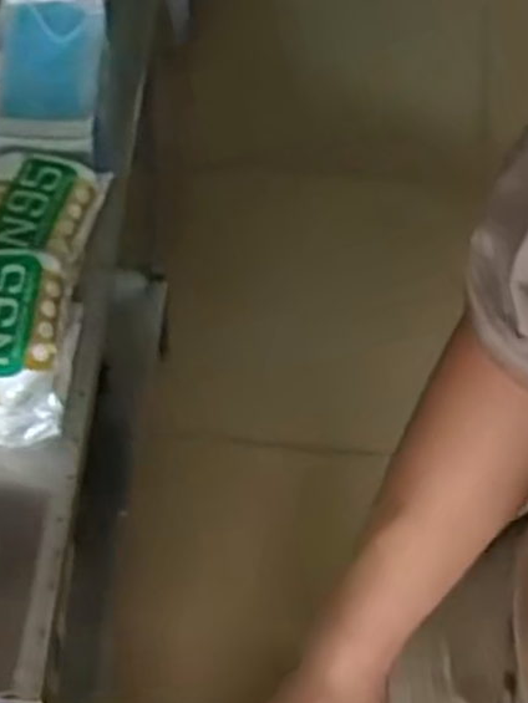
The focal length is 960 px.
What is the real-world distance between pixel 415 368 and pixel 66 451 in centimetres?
123.1

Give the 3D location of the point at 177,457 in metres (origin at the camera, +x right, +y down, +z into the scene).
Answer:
(-0.142, 0.175, 1.574)

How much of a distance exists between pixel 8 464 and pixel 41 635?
0.549ft

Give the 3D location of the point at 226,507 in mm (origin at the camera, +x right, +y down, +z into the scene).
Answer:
(-62, 258, 1576)

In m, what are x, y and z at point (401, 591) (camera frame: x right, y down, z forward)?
(0.068, 0.118, 0.467)

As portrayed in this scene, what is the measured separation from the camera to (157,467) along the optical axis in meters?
1.532

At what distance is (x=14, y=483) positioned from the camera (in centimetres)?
84.1

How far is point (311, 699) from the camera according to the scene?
1.471ft

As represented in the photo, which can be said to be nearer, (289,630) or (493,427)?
(493,427)

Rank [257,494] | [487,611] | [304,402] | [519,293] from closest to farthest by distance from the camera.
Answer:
[519,293], [487,611], [257,494], [304,402]

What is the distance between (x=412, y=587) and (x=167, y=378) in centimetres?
118.6

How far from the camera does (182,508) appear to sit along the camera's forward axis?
1521 mm

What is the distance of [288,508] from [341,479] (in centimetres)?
12.0

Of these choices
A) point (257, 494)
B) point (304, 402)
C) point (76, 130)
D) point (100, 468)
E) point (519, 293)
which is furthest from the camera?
point (304, 402)

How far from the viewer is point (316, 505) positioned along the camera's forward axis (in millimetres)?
1641

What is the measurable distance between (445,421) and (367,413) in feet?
4.529

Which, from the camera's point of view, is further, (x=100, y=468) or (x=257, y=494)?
(x=257, y=494)

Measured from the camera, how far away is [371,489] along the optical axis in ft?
5.595

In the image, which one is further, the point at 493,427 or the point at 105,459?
the point at 105,459

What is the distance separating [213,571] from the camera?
4.944ft

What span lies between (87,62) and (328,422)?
3.092 feet

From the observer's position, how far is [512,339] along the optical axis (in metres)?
0.451

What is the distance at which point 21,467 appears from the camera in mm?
819
